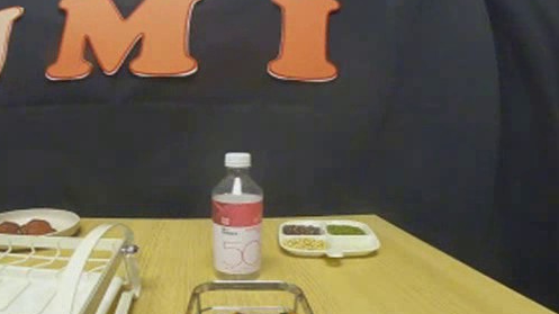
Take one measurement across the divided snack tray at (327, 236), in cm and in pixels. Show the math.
Real span: about 16.6 cm
Opposite edges: (277, 239), (378, 239)
Span in pixels = 378 - 277 = 101 px
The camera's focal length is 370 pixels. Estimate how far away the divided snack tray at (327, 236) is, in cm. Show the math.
Depth = focal length * real span / span in pixels = 370 * 16.6 / 101 = 60.8 cm
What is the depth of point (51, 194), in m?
0.726
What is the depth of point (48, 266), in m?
0.416
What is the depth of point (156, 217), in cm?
76.3
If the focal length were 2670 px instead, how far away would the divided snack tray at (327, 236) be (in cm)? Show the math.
Depth = focal length * real span / span in pixels = 2670 * 16.6 / 101 = 438.8 cm
